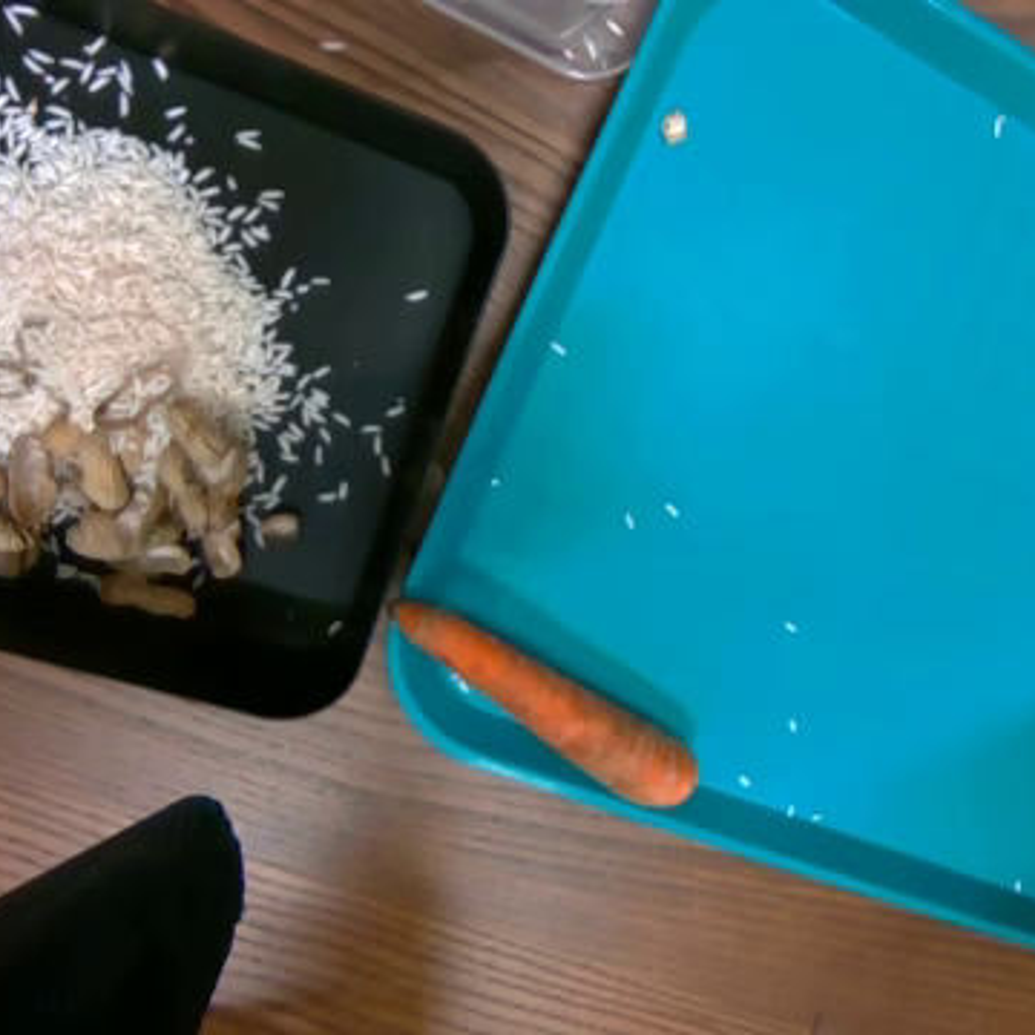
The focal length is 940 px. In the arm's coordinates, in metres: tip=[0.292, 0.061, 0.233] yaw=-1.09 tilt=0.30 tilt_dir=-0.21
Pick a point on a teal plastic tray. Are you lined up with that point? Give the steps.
Teal plastic tray: at (944, 392)
Where the gripper would land: (519, 469)
Error right in the image ≈ 0.155 m
Error up in the image ≈ 0.026 m
Image right, in the arm's axes = (cos(yaw), sin(yaw)) = (cos(-1.09), sin(-1.09)) = (0.462, -0.887)
Image up, in the arm's axes = (-sin(yaw), cos(yaw)) = (0.887, 0.462)
Move = error right · image right + error up · image up = 0.155 · (0.462, -0.887) + 0.026 · (0.887, 0.462) = (0.095, -0.125) m
Goal = tip + move = (0.292, 0.061) + (0.095, -0.125) = (0.387, -0.064) m
Distance to move = √(0.095² + (-0.125)²) = 0.157 m
Lined up (within 0.02 m)? 0.157 ≥ 0.02, so no
